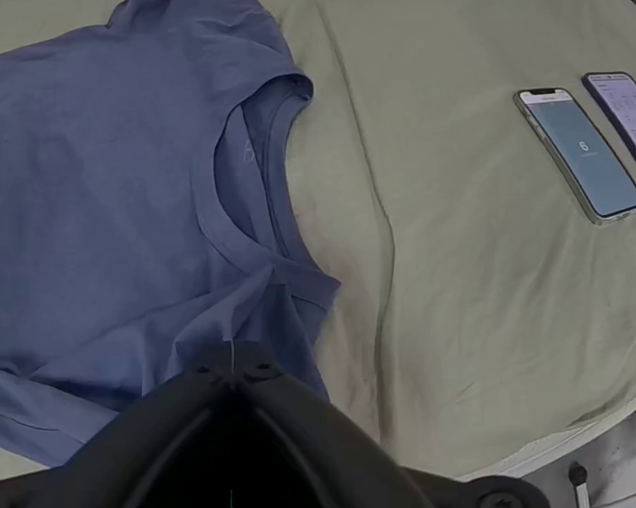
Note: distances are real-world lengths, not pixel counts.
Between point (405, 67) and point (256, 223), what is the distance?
21.9 cm

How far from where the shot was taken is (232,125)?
11.43 inches

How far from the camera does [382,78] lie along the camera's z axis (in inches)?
13.25

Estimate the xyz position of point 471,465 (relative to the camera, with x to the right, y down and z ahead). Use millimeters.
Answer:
(88, 117, 193)

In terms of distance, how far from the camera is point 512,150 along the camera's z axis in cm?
29.7

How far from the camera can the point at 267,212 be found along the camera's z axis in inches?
10.24

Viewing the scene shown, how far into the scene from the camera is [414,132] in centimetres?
30.4

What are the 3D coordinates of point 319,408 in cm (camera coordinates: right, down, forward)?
(0.1, 3.4, 8.3)

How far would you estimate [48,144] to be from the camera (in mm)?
290

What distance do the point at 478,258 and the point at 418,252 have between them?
0.042 metres

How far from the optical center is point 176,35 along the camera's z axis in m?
0.367

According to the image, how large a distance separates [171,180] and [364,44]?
0.792 ft

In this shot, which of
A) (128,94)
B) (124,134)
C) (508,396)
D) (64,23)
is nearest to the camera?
(508,396)

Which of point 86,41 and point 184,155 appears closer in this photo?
point 184,155

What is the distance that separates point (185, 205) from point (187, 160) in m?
0.044

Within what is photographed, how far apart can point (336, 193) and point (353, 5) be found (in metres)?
0.280

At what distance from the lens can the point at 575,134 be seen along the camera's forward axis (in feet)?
1.003

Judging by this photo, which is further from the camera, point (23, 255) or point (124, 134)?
point (124, 134)

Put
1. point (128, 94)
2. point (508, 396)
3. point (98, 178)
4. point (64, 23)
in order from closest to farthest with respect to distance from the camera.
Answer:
point (508, 396) → point (98, 178) → point (128, 94) → point (64, 23)

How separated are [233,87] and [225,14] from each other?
14.4 centimetres

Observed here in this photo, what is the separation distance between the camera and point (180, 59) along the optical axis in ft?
1.149

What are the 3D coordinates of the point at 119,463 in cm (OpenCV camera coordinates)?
(-3.2, 3.9, 5.9)

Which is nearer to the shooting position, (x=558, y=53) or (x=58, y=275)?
(x=58, y=275)
